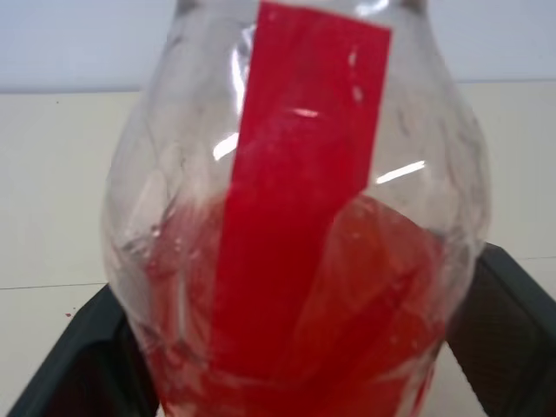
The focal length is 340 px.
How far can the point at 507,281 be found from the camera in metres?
0.067

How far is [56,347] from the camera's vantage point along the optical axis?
0.204 feet

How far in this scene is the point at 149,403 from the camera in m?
0.072

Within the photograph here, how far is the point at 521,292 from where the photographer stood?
2.54 inches

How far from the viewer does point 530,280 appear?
2.66 inches

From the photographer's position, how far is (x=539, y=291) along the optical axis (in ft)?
0.215

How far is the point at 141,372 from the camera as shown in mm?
65

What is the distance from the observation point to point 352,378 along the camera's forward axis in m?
0.070

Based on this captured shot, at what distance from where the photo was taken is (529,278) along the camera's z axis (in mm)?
68
